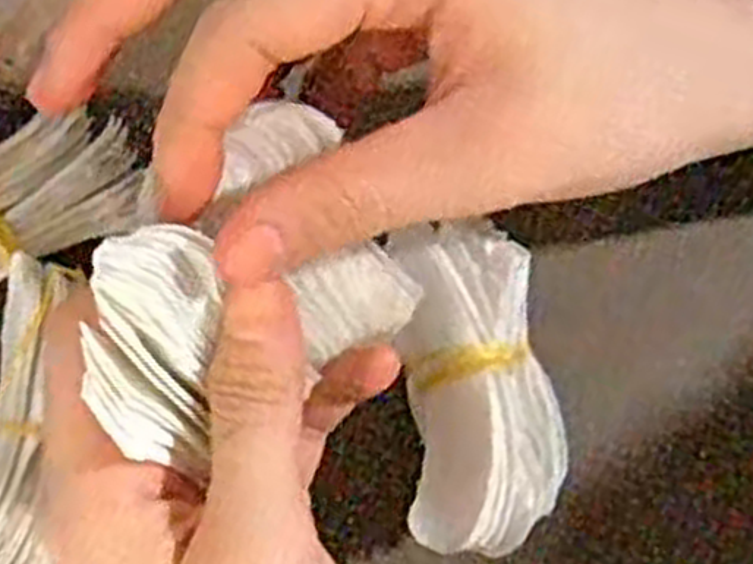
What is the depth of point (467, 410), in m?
0.277
